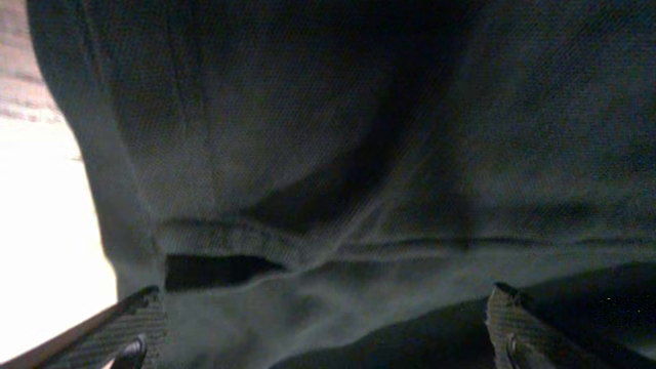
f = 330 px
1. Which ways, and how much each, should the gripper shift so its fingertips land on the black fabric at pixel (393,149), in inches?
right 0.7 inches, up 1.6 inches, forward 0.6 inches
